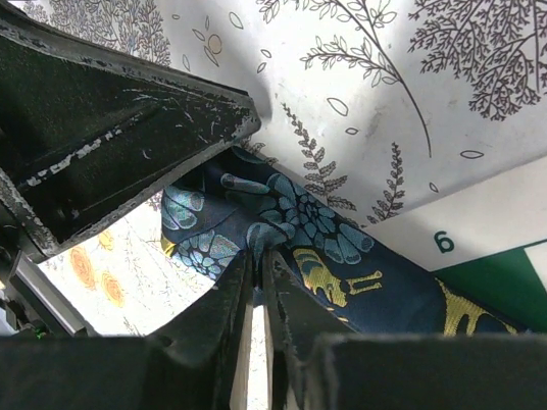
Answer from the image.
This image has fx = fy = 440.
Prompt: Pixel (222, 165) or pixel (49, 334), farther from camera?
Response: pixel (49, 334)

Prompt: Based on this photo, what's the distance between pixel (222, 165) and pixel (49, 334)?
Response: 12.3 inches

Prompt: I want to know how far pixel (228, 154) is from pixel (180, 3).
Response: 2.5 inches

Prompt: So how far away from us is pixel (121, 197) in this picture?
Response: 5.7 inches

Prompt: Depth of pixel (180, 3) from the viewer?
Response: 6.9 inches

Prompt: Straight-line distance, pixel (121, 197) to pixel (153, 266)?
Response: 4.5 inches

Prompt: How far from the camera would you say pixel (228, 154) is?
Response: 6.8 inches

